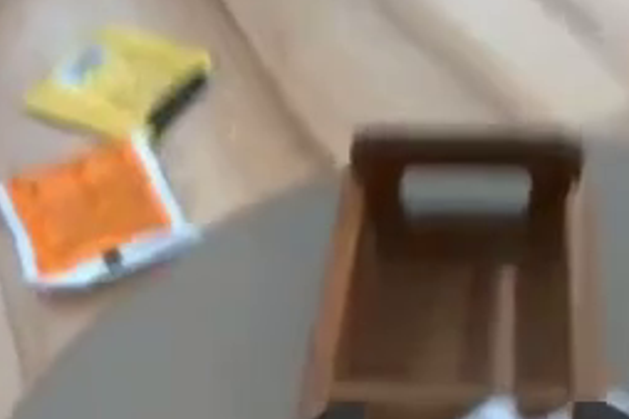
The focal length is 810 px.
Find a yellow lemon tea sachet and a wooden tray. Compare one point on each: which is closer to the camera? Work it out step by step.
Yellow lemon tea sachet: at (125, 83), depth: about 37.0 cm
Wooden tray: at (454, 321), depth: about 26.8 cm
Depths: 26.8 < 37.0
Answer: wooden tray
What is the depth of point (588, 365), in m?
0.207
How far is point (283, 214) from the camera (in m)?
0.315
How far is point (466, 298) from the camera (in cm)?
27.3
